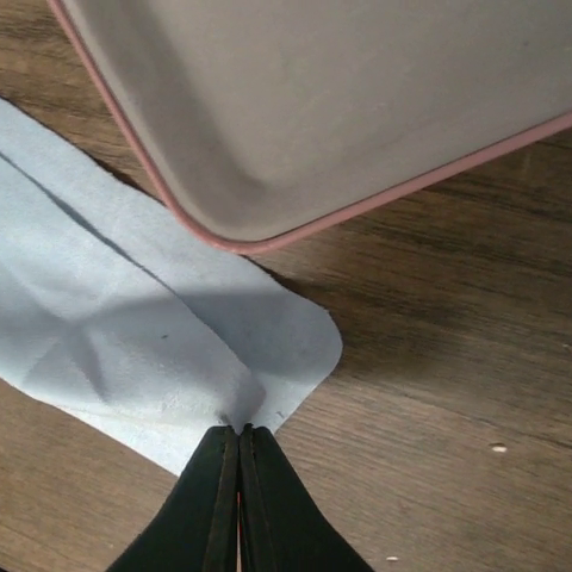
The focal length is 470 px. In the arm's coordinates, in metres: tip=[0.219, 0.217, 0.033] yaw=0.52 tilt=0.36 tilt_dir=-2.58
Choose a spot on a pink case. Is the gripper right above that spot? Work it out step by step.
Pink case: at (275, 118)
Where the gripper would land: (267, 395)
Error right in the picture: about 0.000 m
Error up in the picture: about 0.064 m
Picture right, in the arm's axes = (cos(yaw), sin(yaw)) = (cos(0.52), sin(0.52)) = (0.868, 0.497)
Picture up, in the arm's axes = (-sin(yaw), cos(yaw)) = (-0.497, 0.868)
Move = error right * picture right + error up * picture up = 0.000 * (0.868, 0.497) + 0.064 * (-0.497, 0.868) = (-0.032, 0.056) m
Target = tip + move = (0.219, 0.217) + (-0.032, 0.056) = (0.187, 0.273) m
Distance to move = sqrt((-0.032)^2 + 0.056^2) = 0.064 m
Lined up (within 0.02 m)? 0.064 >= 0.02, so no
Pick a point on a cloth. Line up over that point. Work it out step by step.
Cloth: at (54, 271)
Where the gripper would land: (267, 395)
Error right in the picture: about -0.058 m
Error up in the picture: about 0.024 m
Picture right, in the arm's axes = (cos(yaw), sin(yaw)) = (cos(0.52), sin(0.52)) = (0.868, 0.497)
Picture up, in the arm's axes = (-sin(yaw), cos(yaw)) = (-0.497, 0.868)
Move = error right * picture right + error up * picture up = -0.058 * (0.868, 0.497) + 0.024 * (-0.497, 0.868) = (-0.062, -0.008) m
Target = tip + move = (0.219, 0.217) + (-0.062, -0.008) = (0.157, 0.209) m
Distance to move = sqrt((-0.062)^2 + (-0.008)^2) = 0.063 m
Lined up to begin with (within 0.02 m)? 0.063 >= 0.02, so no
